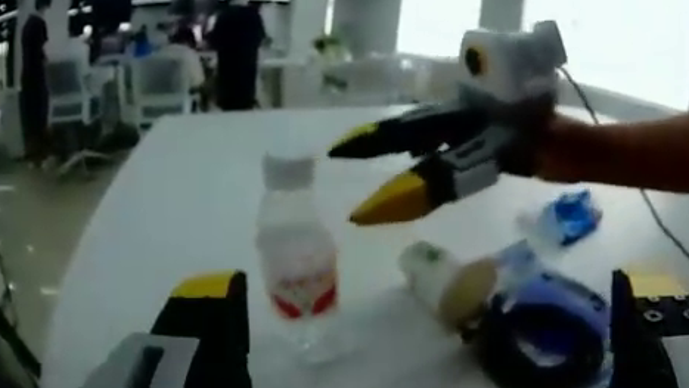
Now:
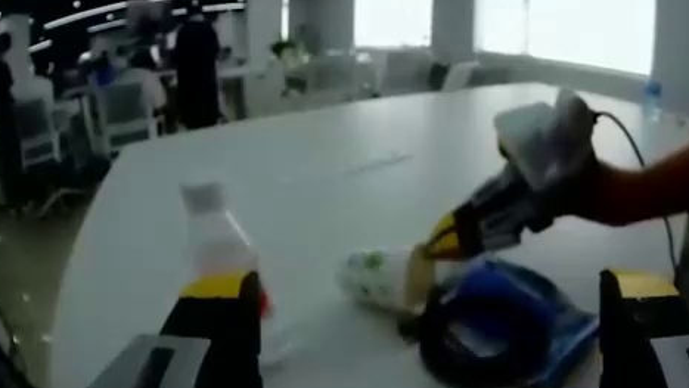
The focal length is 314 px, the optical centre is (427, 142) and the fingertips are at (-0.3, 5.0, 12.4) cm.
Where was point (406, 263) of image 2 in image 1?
[465, 269]
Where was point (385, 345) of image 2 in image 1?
[443, 349]
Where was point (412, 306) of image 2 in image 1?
[471, 311]
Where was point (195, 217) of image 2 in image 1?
[270, 193]
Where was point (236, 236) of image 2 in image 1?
[317, 221]
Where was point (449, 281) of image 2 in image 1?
[507, 289]
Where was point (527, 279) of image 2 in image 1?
[581, 293]
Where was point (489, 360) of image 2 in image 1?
[547, 370]
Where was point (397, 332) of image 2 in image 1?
[457, 336]
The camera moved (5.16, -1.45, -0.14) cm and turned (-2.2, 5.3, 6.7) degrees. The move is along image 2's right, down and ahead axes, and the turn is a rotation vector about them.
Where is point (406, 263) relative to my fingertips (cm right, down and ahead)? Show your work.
Same point in image 1: (465, 269)
Lens distortion: too large to triangulate
Estimated depth ≈ 27.0 cm
Right of the camera ≈ -1.9 cm
Down from the camera ≈ 11.0 cm
Offset = (right, down, depth) - fingertips = (-1.9, 11.0, 27.0) - (-0.3, 5.0, 12.4) = (-1.6, 6.0, 14.6) cm
If I closed now, would that point be between the fingertips? no
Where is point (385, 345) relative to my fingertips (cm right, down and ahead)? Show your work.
Same point in image 1: (443, 349)
Lens distortion: too large to triangulate
Estimated depth ≈ 24.2 cm
Right of the camera ≈ -3.8 cm
Down from the camera ≈ 18.7 cm
Offset = (right, down, depth) - fingertips = (-3.8, 18.7, 24.2) - (-0.3, 5.0, 12.4) = (-3.5, 13.7, 11.8) cm
If I closed now, would that point be between the fingertips? no
